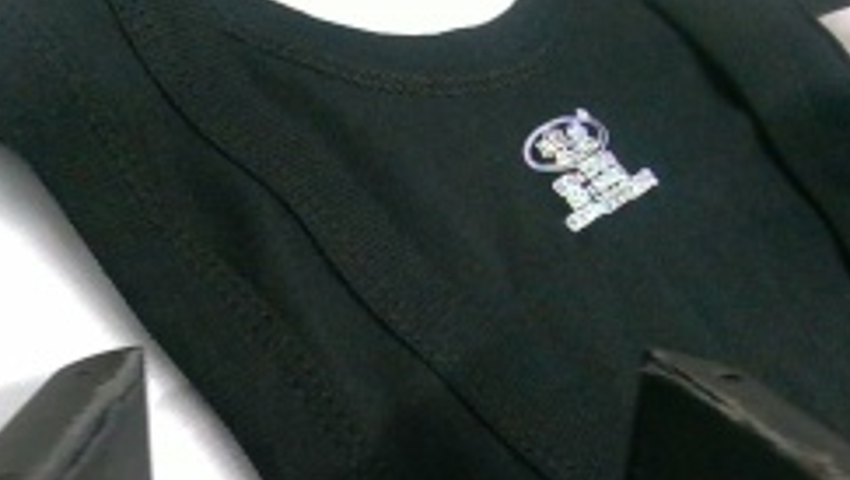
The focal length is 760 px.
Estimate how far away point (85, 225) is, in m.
0.114
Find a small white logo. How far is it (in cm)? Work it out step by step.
Pixel: (585, 169)
Endpoints: (558, 121), (617, 209)
Size in the image = sqrt((617 - 558)^2 + (209 - 121)^2) = 106 px
Real size: about 2.2 cm
Distance from the camera = focal length * real size / size in the image = 760 * 2.2 / 106 = 15.8 cm
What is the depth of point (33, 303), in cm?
11.2
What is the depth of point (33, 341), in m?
0.110
